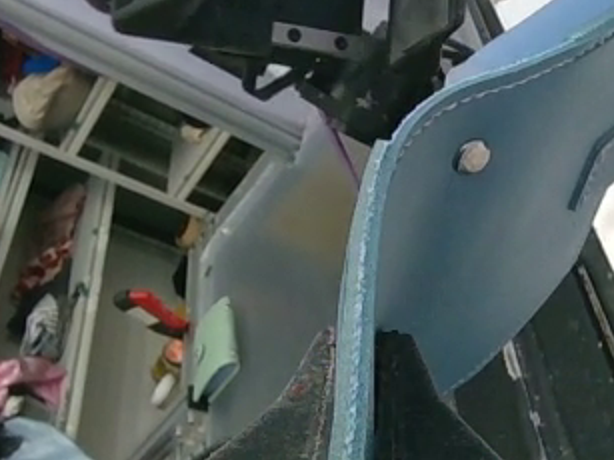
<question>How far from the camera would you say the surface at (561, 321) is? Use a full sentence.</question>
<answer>The surface at (561, 321) lies at roughly 19.2 in from the camera.</answer>
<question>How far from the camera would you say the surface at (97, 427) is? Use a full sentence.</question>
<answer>The surface at (97, 427) lies at roughly 101.6 in from the camera.</answer>
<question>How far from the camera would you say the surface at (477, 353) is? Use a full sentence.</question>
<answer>The surface at (477, 353) lies at roughly 6.6 in from the camera.</answer>
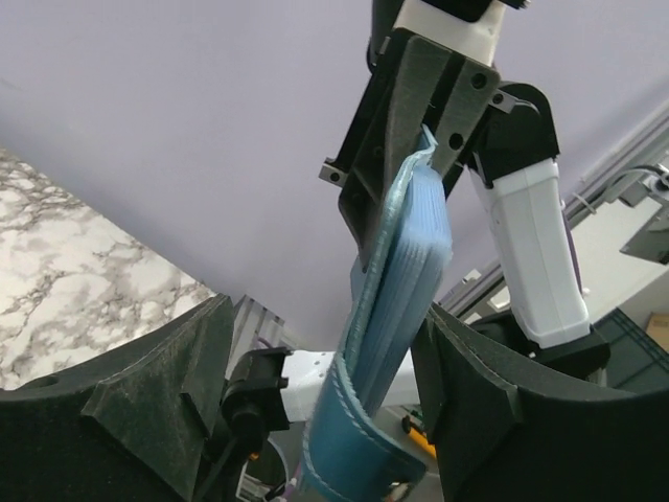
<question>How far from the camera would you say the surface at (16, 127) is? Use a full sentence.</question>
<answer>The surface at (16, 127) lies at roughly 24.9 in from the camera.</answer>
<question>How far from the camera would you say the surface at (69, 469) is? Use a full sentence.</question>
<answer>The surface at (69, 469) lies at roughly 2.4 in from the camera.</answer>
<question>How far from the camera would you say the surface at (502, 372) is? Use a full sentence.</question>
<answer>The surface at (502, 372) lies at roughly 3.2 in from the camera.</answer>
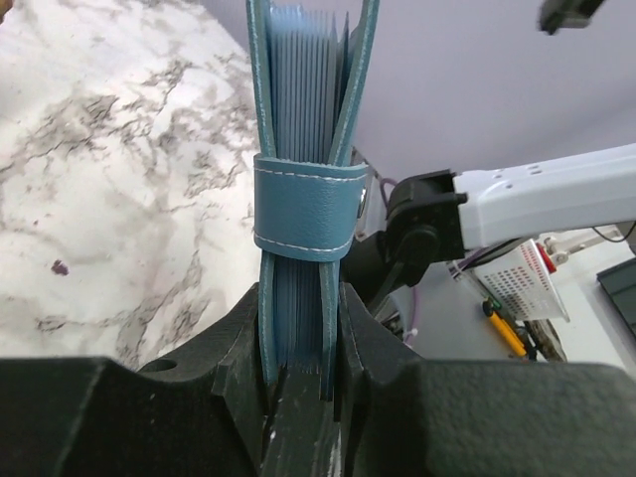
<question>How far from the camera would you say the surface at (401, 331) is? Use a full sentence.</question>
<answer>The surface at (401, 331) lies at roughly 18.5 in from the camera.</answer>
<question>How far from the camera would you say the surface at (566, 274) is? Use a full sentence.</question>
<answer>The surface at (566, 274) lies at roughly 102.8 in from the camera.</answer>
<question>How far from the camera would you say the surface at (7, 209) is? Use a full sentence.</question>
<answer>The surface at (7, 209) lies at roughly 8.3 in from the camera.</answer>
